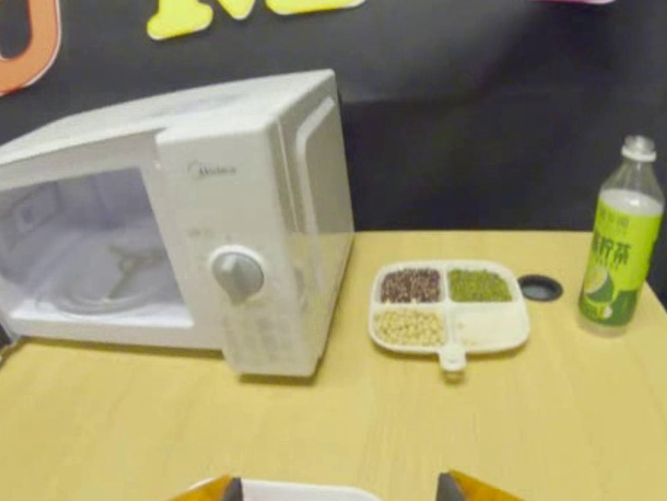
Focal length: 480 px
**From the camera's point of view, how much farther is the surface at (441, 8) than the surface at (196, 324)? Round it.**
0.17 meters.

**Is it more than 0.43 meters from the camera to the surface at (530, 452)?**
No.

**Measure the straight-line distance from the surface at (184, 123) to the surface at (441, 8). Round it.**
0.50 meters.

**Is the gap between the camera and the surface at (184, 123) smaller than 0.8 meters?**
Yes.

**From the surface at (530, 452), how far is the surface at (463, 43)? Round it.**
0.61 meters.

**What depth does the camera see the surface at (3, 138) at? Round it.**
0.65 meters.

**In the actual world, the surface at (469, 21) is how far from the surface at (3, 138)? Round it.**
0.80 meters.

